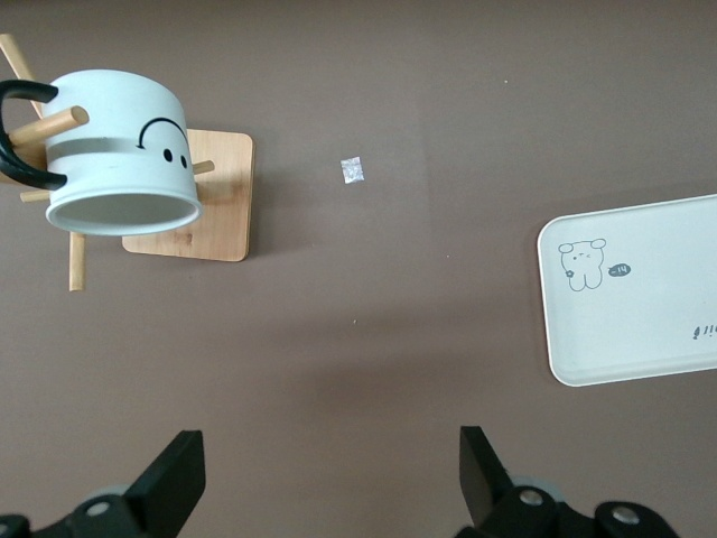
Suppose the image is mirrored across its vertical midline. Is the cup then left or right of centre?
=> right
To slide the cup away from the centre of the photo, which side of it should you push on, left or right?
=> right
